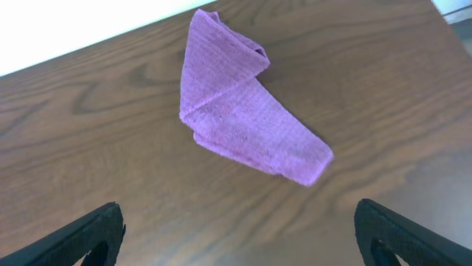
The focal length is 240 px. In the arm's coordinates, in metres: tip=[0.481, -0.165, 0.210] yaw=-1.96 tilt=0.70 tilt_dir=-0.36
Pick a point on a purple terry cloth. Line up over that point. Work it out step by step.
Purple terry cloth: pixel (245, 128)
Spot straight below the gripper: (239, 206)
Offset right in the image ≈ 0.008 m
Offset up in the image ≈ 0.095 m
Image right, in the arm's axes = (cos(yaw), sin(yaw)) = (cos(-1.96), sin(-1.96)) = (-0.379, -0.925)
Image up, in the arm's axes = (-sin(yaw), cos(yaw)) = (0.925, -0.379)
Move = offset right × image right + offset up × image up = 0.008 × (-0.379, -0.925) + 0.095 × (0.925, -0.379) = (0.085, -0.043) m
Target = tip + move = (0.481, -0.165) + (0.085, -0.043) = (0.566, -0.208) m
Length of the move = √(0.085² + (-0.043)²) = 0.095 m
Lined up to begin with (within 0.02 m)? 0.095 ≥ 0.02, so no
